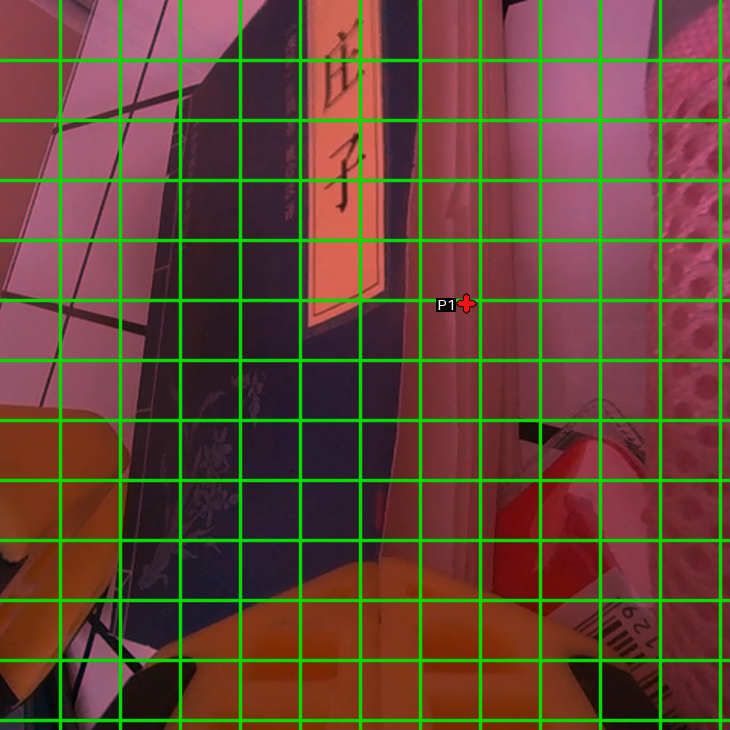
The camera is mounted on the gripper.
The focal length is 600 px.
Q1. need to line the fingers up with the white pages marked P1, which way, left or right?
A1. right

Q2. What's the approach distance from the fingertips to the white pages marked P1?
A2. approximately 3.5 centimeters

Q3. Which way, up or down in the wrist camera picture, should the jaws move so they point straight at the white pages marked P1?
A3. up

